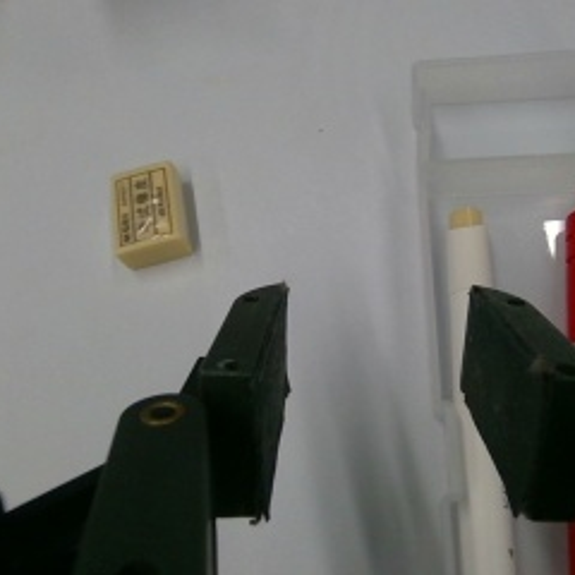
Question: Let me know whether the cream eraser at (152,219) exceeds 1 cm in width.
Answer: yes

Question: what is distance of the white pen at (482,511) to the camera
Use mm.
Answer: 127

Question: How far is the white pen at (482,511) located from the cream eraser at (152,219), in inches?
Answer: 5.2

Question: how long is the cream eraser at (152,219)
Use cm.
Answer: 3.4

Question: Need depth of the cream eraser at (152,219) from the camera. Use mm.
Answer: 172

